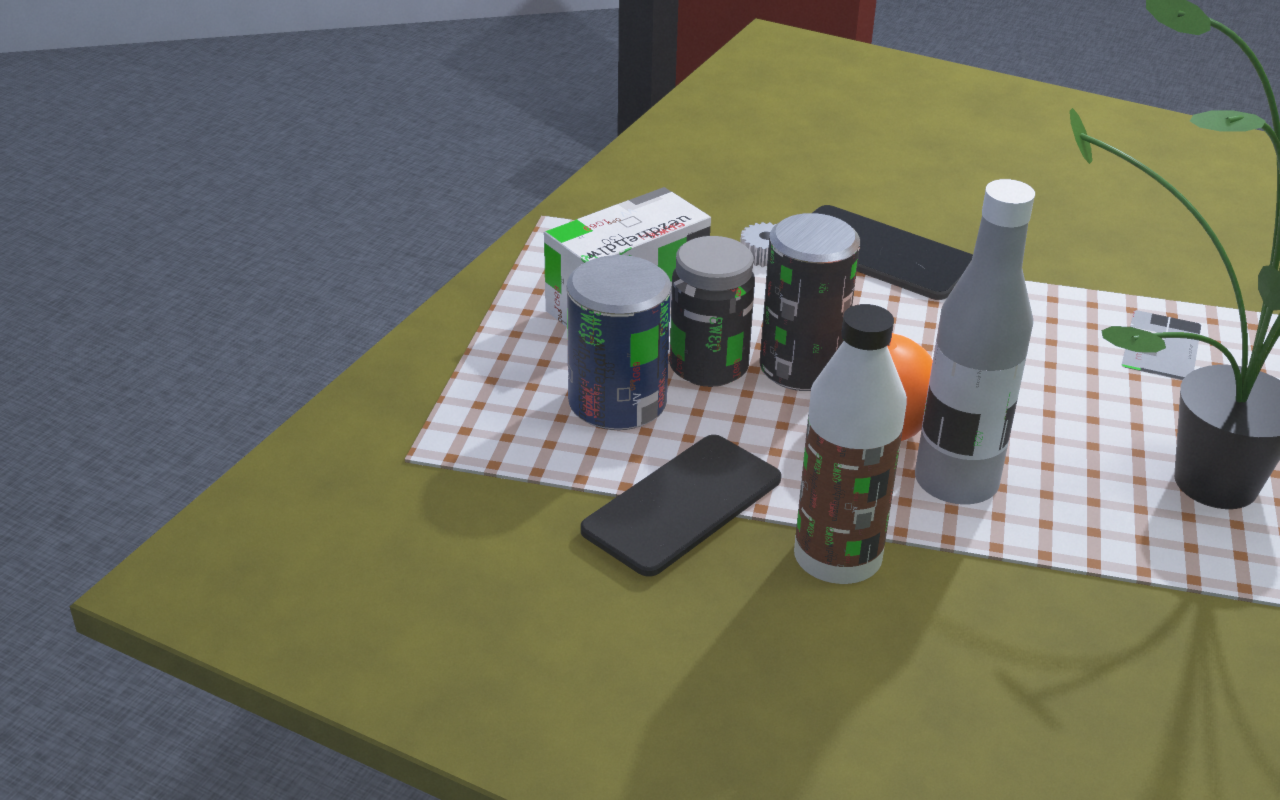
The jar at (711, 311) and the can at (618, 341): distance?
8.7 cm

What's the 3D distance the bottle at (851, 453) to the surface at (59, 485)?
161.8 cm

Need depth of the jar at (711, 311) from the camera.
112.1 cm

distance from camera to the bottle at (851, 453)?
93.4 cm

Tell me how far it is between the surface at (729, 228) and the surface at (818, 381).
44.8 cm

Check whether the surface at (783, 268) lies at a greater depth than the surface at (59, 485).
No

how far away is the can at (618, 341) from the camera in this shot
107.2 cm

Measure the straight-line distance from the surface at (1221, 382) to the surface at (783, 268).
31.4 cm

